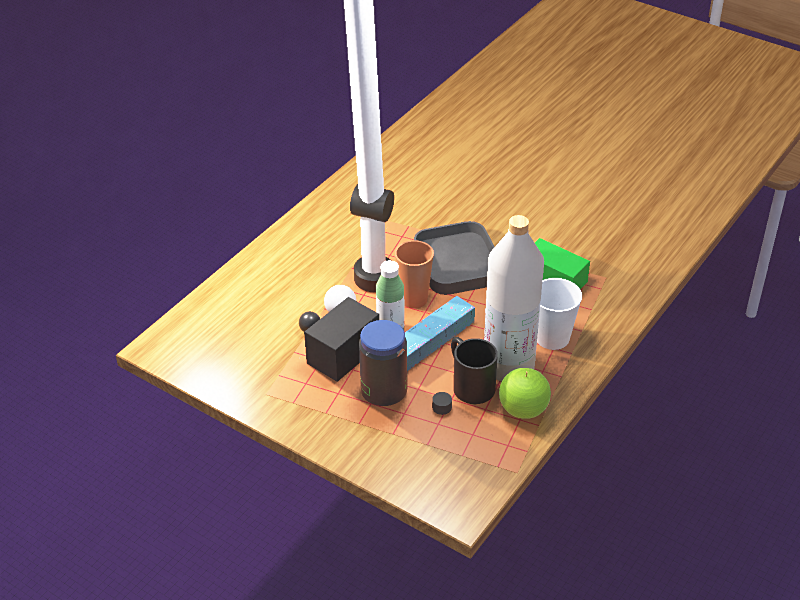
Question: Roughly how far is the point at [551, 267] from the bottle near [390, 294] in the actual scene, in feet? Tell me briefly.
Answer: Best guess: 1.0 ft.

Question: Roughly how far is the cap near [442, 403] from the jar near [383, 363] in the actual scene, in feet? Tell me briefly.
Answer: Best guess: 0.4 ft.

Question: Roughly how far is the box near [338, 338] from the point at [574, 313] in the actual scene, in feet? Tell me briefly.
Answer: Best guess: 1.3 ft.

